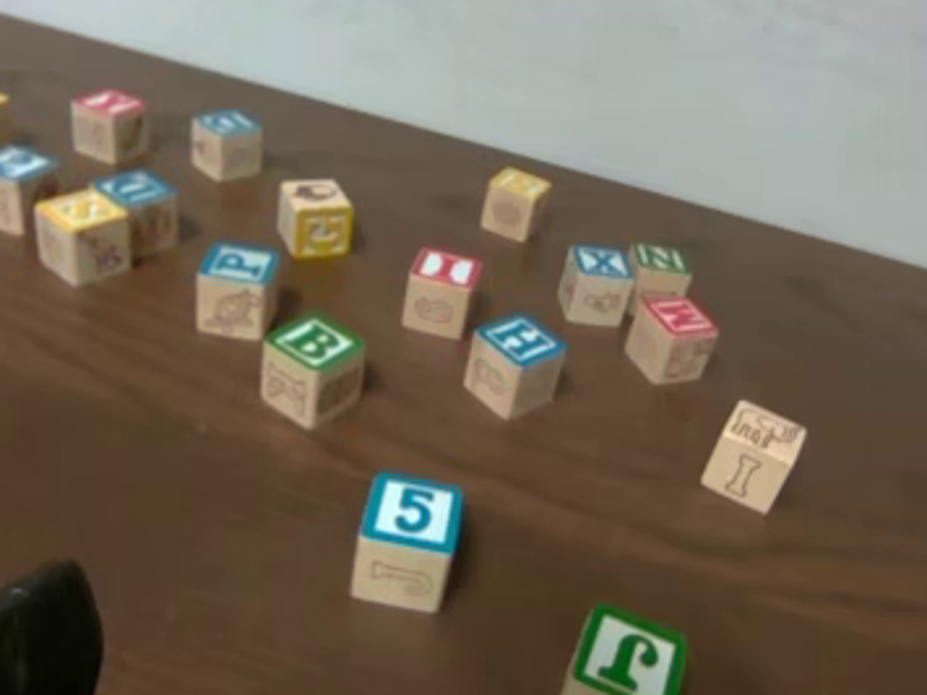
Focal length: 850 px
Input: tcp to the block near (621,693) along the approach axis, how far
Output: 0.10 meters
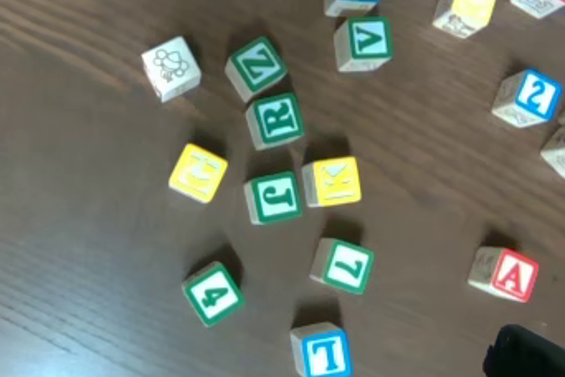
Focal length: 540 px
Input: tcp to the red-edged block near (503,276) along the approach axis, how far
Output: 0.23 meters
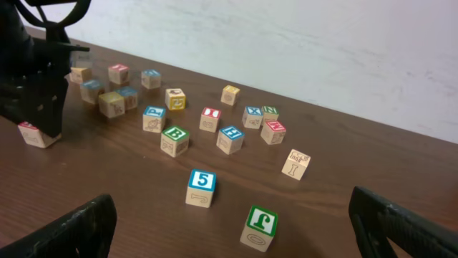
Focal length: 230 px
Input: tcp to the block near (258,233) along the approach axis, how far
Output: 0.10 meters
